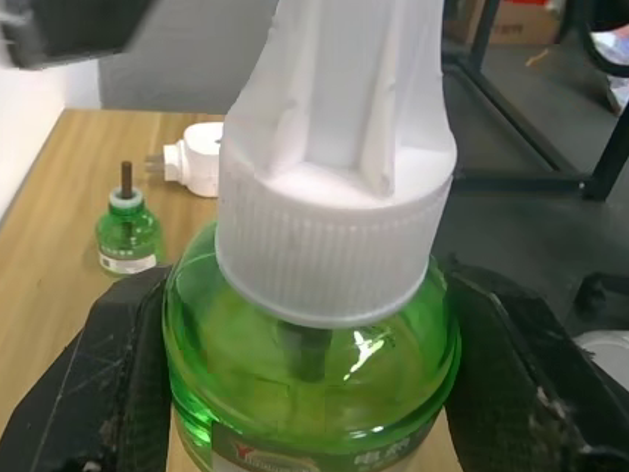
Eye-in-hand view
Of the white cap located at (315, 247) and the mosquito repellent heater located at (193, 156), the camera is closer to the white cap.
The surface at (534, 422) appears at a camera distance of 0.065 metres.
The camera is separated from the surface at (540, 322) by 0.074 metres.
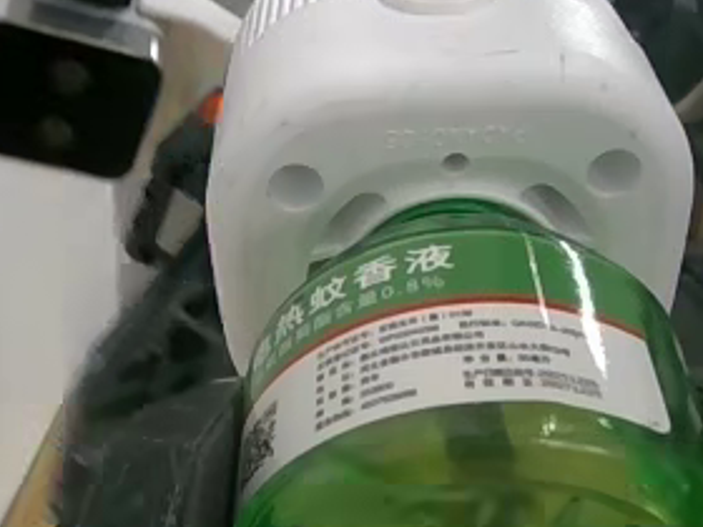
Of the surface at (541, 345) and the heater located at (445, 101), the camera is closer to the surface at (541, 345).
The surface at (520, 269) appears at a camera distance of 0.078 metres.
The camera is separated from the surface at (448, 309) by 0.075 metres.
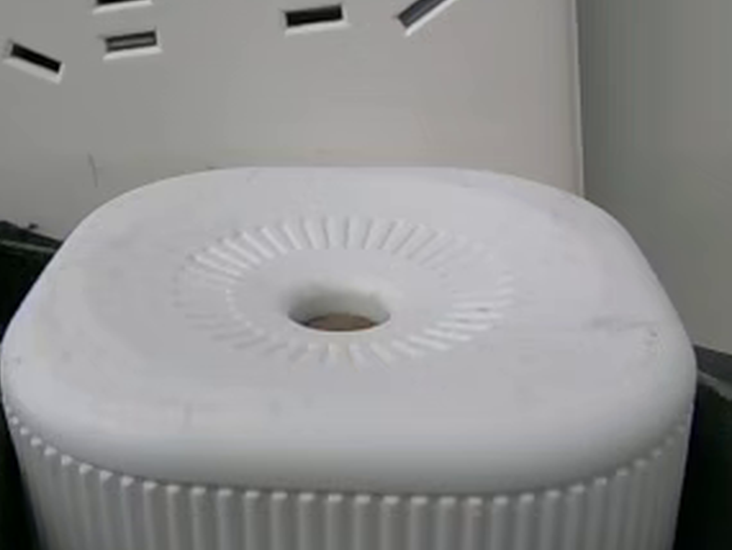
The surface at (183, 422) appears at a camera distance of 0.067 metres.
The camera is separated from the mosquito repellent heater located at (342, 476) by 0.066 metres.
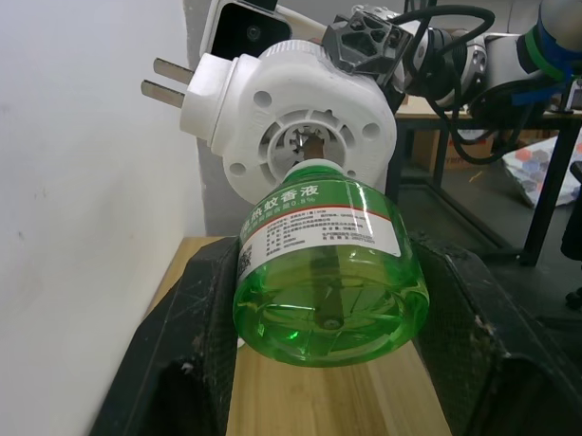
The surface at (560, 11) appears at a camera distance of 0.245 metres.
The camera is separated from the liquid bottle located at (326, 282) by 0.069 metres.
